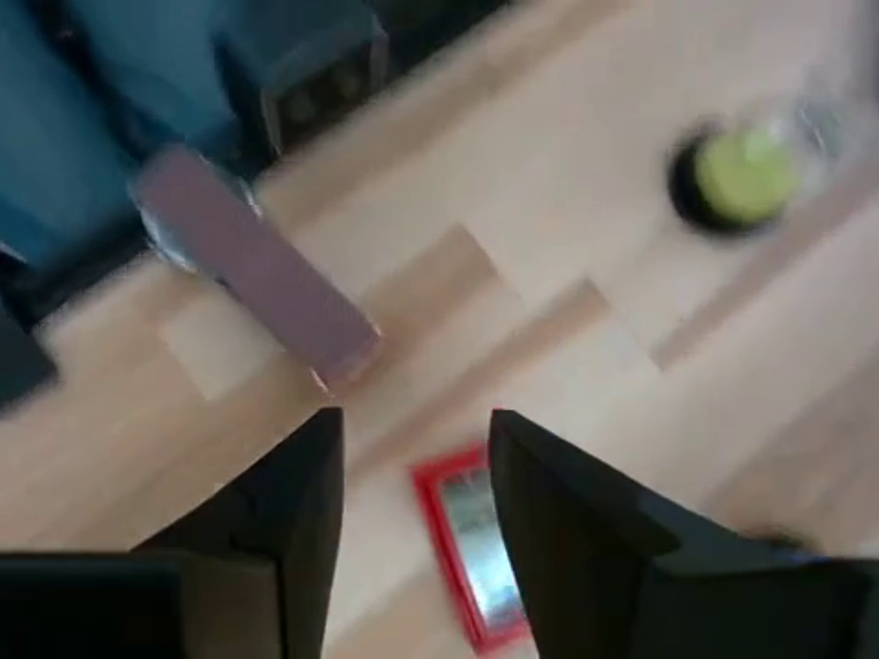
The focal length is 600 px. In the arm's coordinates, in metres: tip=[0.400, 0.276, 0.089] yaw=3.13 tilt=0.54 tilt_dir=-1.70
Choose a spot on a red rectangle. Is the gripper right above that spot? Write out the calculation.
Red rectangle: at (473, 522)
Spot straight below the gripper: (372, 439)
Gap right in the image: about 0.031 m
Gap up in the image: about -0.027 m
Image right, in the arm's axes = (cos(yaw), sin(yaw)) = (cos(3.13), sin(3.13)) = (-1.000, 0.012)
Image up, in the arm's axes = (-sin(yaw), cos(yaw)) = (-0.012, -1.000)
Move = gap right * image right + gap up * image up = 0.031 * (-1.000, 0.012) + (-0.027) * (-0.012, -1.000) = (-0.031, 0.027) m
Goal = tip + move = (0.400, 0.276) + (-0.031, 0.027) = (0.369, 0.303) m
Distance to move = sqrt((-0.031)^2 + 0.027^2) = 0.041 m
Lined up (within 0.02 m)? 0.041 >= 0.02, so no
